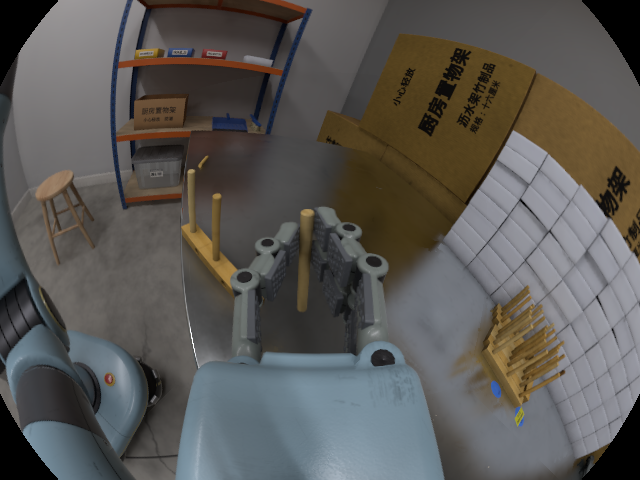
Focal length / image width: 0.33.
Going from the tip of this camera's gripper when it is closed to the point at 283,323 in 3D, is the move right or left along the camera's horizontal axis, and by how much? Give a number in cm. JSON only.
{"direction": "left", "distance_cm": 3.2}

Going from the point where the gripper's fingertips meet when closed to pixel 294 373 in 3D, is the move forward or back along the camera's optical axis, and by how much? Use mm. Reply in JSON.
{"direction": "back", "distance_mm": 97}

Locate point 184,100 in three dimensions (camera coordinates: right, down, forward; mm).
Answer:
(-831, -856, 929)

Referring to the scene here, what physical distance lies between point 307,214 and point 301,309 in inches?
3.75

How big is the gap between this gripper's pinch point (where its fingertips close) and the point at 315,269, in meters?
0.022

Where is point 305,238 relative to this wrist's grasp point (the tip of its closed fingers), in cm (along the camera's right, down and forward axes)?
(0.0, -0.1, -0.2)

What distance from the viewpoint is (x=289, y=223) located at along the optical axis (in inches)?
5.60

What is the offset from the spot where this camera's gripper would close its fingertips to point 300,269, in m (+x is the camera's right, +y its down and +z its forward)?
(-0.005, 0.022, 0.015)

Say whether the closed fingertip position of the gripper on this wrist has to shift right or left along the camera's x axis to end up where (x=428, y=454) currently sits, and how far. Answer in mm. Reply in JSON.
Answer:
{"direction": "right", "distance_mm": 36}

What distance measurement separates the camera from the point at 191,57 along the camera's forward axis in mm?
717

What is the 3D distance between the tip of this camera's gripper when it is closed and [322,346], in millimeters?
143

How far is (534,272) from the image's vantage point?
1.028ft

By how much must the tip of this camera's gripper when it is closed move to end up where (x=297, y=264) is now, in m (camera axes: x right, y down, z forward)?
(-0.023, 0.035, 0.157)

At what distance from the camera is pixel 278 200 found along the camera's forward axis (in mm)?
406

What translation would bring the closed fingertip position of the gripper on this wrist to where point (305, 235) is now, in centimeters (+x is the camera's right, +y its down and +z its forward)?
(0.0, -0.3, -0.3)

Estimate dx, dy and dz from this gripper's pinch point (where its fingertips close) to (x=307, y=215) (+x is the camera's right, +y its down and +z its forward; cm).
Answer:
(0.2, -1.6, -1.1)

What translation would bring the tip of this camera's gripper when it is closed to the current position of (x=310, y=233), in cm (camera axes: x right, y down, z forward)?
(0.3, -0.5, -0.3)

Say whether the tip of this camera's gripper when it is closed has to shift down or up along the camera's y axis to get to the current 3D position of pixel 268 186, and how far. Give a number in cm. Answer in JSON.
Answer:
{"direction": "up", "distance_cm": 11.3}
